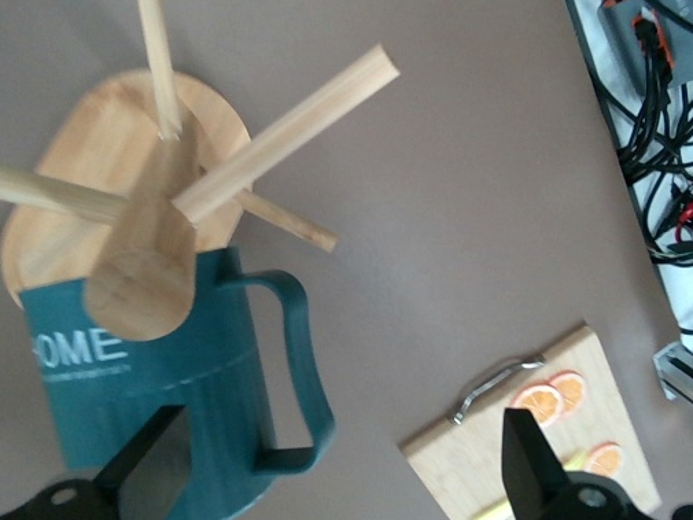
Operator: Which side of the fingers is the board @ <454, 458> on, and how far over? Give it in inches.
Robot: Right 3.5 in
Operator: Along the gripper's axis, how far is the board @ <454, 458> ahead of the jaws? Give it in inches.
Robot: 14.8 in
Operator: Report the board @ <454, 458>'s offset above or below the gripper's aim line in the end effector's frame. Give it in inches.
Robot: Down 8.0 in
